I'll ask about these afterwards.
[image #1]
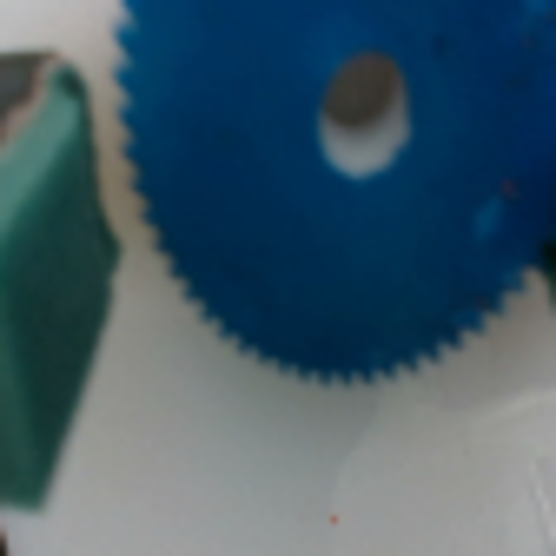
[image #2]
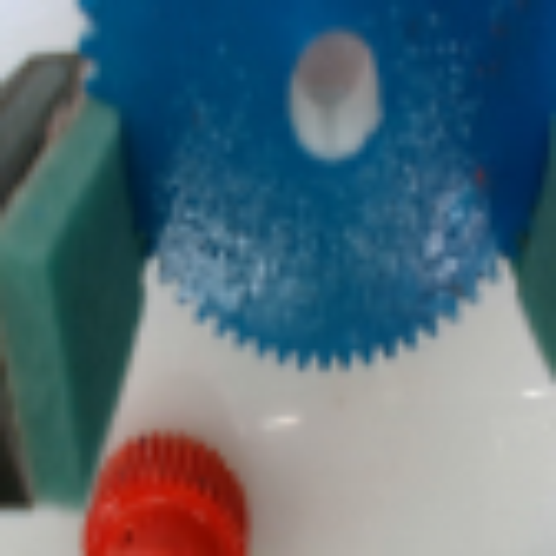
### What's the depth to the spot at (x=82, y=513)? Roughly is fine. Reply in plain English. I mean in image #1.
The camera is 377 mm from the spot at (x=82, y=513).

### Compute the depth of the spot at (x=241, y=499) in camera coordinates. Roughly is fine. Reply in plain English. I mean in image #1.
363 mm, roughly.

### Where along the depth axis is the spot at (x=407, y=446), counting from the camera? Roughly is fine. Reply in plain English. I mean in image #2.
I'd estimate 329 mm.

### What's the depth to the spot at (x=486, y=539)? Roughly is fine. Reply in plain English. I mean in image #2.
Estimated at 372 mm.

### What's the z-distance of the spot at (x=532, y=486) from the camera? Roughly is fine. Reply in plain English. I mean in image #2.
Approximately 353 mm.

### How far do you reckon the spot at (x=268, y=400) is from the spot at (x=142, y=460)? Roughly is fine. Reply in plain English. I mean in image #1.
Estimated: 109 mm.

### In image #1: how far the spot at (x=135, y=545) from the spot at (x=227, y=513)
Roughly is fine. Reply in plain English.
96 mm or so.

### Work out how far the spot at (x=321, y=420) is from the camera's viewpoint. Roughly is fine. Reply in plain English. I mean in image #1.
It's about 344 mm away.

